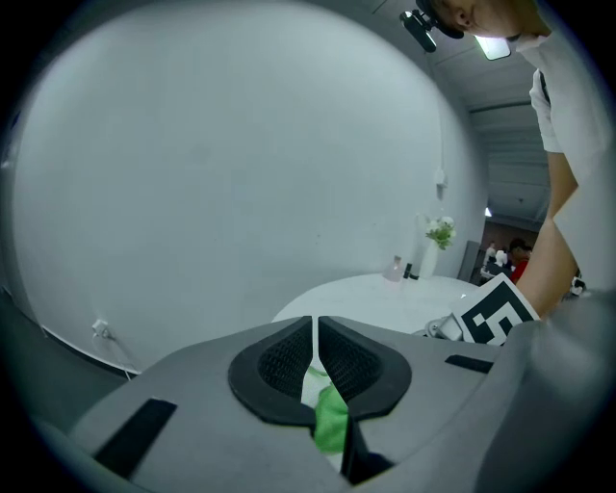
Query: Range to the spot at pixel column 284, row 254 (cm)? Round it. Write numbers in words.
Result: Forty-seven centimetres
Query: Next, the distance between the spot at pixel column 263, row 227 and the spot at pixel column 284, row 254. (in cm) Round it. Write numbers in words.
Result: Eleven centimetres
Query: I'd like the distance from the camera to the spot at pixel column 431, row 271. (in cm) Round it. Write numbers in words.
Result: Sixty-three centimetres
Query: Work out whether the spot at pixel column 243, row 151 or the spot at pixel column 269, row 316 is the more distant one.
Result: The spot at pixel column 269, row 316
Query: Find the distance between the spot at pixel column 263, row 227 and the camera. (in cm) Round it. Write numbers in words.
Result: Forty-three centimetres
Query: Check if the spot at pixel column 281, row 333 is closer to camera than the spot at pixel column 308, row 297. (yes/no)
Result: Yes
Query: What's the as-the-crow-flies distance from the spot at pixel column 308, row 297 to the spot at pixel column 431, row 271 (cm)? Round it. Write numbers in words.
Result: Sixty-eight centimetres
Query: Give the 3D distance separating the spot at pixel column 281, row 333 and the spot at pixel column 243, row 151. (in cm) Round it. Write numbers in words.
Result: Forty-six centimetres
